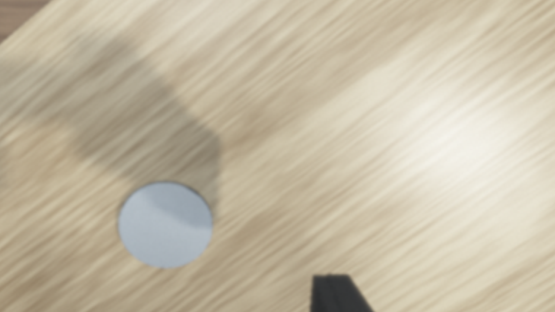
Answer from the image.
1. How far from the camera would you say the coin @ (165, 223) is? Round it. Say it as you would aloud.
fourteen centimetres
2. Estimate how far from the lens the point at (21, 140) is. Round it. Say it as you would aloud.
thirteen centimetres
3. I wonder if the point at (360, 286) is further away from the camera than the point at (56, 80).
yes
